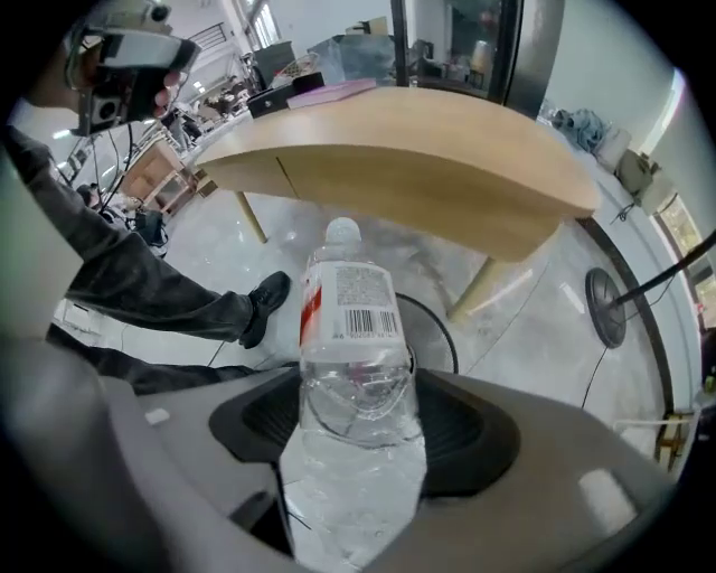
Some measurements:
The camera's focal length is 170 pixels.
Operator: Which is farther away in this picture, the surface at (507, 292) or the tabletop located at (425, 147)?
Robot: the surface at (507, 292)
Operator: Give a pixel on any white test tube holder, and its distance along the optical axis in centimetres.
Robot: no white test tube holder in this image
